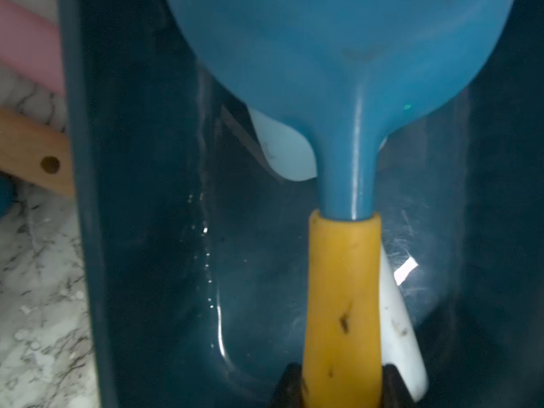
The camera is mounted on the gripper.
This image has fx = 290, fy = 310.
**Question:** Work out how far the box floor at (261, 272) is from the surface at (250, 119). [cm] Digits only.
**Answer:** 6.9

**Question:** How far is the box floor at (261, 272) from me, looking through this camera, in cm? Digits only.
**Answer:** 14.8

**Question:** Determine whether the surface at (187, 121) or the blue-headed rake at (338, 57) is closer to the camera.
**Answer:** blue-headed rake at (338, 57)

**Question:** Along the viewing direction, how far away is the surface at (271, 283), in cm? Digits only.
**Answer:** 14.8

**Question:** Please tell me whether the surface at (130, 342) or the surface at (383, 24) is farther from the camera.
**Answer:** surface at (130, 342)

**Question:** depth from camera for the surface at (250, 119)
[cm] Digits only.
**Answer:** 14.4

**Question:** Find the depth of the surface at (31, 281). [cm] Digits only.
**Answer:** 16.3

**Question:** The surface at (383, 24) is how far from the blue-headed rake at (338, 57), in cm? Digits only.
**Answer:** 1.2

